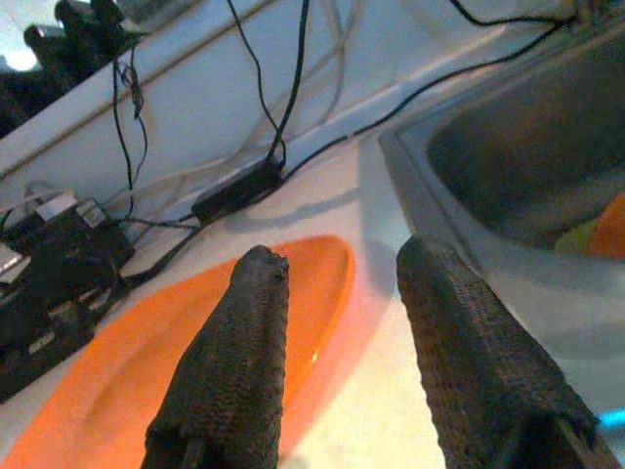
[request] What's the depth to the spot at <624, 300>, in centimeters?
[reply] 13.4cm
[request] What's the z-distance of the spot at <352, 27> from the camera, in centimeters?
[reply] 48.1cm
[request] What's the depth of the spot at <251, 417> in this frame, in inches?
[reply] 2.4in
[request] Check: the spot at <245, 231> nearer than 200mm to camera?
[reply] no
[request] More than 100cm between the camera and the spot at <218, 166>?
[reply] no
